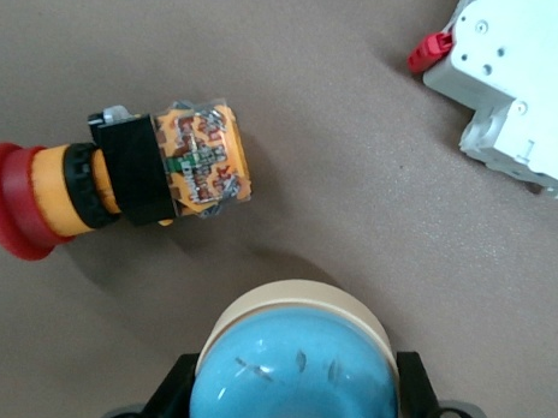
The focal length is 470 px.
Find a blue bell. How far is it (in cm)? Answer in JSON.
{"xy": [294, 395], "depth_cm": 11.5}
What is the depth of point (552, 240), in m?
0.18
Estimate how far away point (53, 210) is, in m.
0.14
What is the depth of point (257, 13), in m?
0.17
